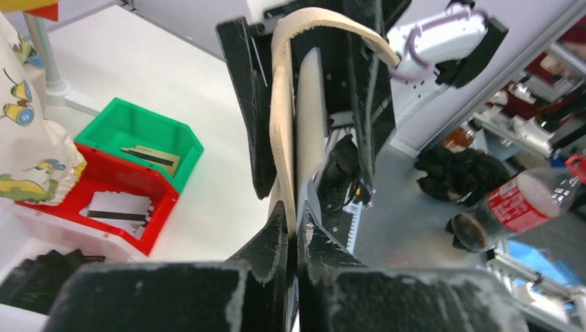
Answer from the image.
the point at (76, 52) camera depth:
678 mm
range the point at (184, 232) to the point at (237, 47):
420 mm
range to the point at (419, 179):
859 mm
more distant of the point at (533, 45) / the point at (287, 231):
the point at (533, 45)
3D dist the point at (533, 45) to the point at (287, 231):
841 mm
